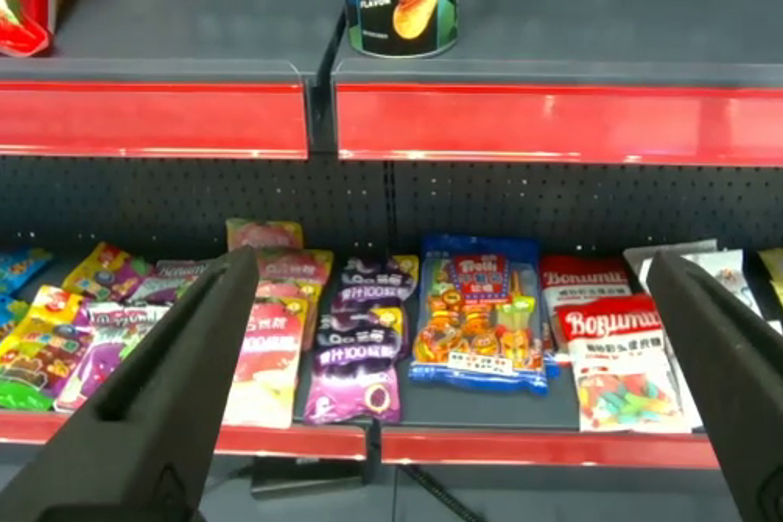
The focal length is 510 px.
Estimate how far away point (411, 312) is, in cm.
67.8
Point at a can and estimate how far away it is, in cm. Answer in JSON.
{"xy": [399, 28], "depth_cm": 27.7}
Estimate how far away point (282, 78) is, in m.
0.28
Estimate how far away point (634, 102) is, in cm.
26.6
